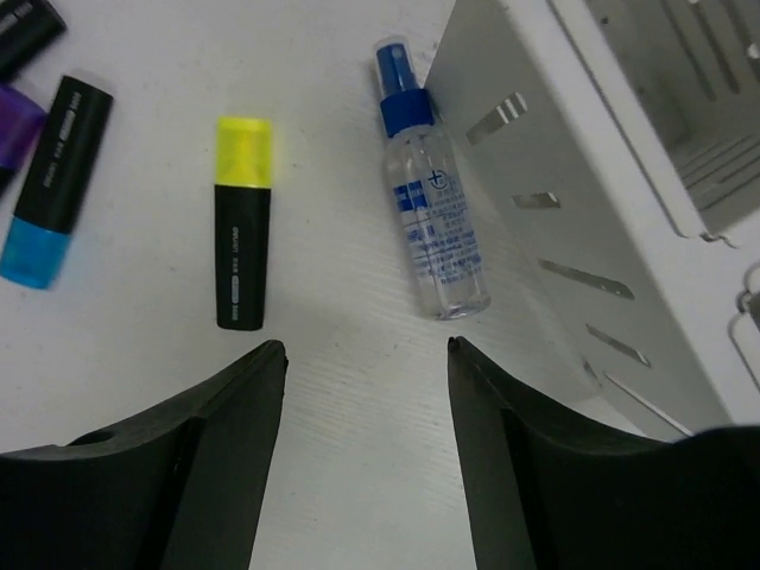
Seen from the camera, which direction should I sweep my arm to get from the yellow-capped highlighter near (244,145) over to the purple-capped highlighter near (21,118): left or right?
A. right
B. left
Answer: B
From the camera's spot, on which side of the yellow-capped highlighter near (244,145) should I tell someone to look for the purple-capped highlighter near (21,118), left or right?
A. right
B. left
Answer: B
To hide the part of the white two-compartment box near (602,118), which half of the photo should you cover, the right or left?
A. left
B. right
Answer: B
